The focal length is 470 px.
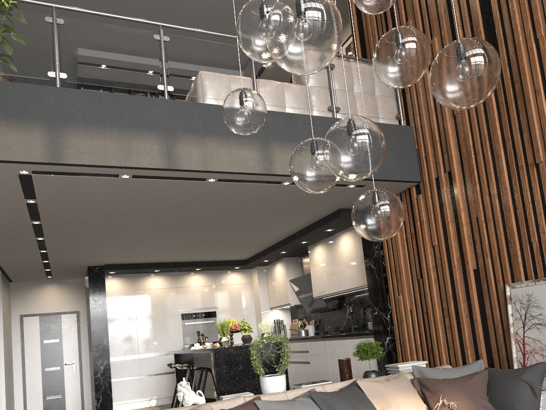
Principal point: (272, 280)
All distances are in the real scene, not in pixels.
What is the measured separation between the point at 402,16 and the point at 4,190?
4.29 m

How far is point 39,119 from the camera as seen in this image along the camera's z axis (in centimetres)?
344

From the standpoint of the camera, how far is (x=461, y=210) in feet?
14.3

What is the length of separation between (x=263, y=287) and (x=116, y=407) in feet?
10.8

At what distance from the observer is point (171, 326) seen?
830cm

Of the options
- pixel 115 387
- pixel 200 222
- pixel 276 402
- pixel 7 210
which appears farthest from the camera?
pixel 115 387

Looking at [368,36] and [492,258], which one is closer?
[492,258]

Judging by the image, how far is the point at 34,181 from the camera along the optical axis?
12.3 feet

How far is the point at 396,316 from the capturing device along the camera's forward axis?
533cm

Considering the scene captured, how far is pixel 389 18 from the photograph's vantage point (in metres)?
5.17

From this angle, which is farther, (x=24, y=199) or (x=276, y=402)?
(x=24, y=199)

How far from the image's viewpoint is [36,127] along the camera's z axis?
342 centimetres

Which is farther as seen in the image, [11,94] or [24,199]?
[24,199]

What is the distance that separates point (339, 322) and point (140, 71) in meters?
4.72

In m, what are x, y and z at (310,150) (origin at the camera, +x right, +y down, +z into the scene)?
(0.15, -0.54, 1.94)

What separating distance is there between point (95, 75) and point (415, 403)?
140 inches

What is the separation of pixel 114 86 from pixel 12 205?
149 cm

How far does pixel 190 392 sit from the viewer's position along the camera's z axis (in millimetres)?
3493

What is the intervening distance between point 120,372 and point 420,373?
18.2 feet

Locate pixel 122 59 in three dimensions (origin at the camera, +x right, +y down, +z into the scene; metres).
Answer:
(-1.24, -1.82, 3.84)

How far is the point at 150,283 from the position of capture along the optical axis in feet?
27.1

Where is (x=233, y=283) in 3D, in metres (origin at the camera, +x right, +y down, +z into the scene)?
(-0.76, 0.04, 8.88)

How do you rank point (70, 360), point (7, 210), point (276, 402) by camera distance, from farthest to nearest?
point (70, 360)
point (7, 210)
point (276, 402)
